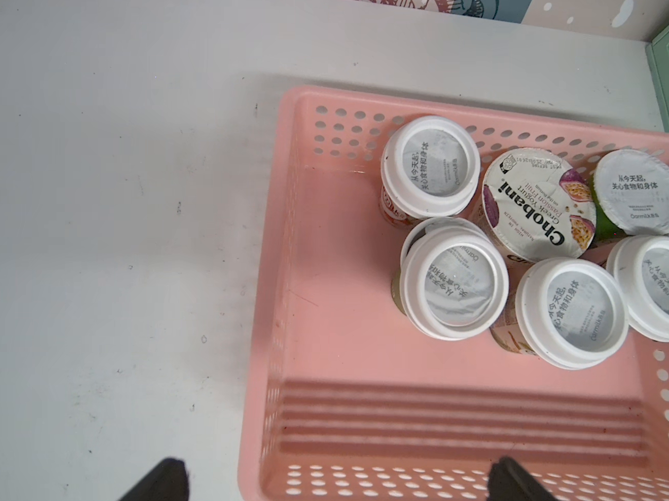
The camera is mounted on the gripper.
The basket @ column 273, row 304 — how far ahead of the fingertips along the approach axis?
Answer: Approximately 11.4 centimeters
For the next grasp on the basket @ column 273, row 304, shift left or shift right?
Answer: Left
